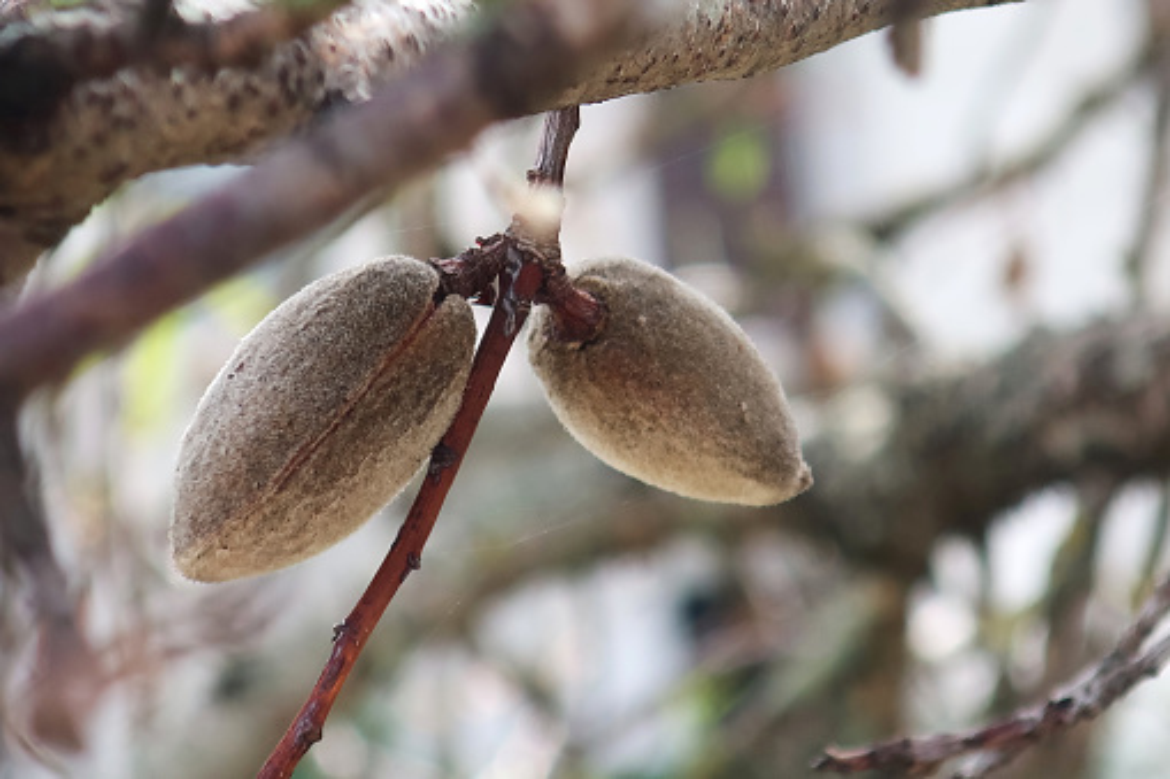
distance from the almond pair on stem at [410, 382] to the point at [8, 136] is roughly 2 inches
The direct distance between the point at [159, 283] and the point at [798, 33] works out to 3 inches.
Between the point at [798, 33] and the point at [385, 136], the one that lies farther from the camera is the point at [798, 33].
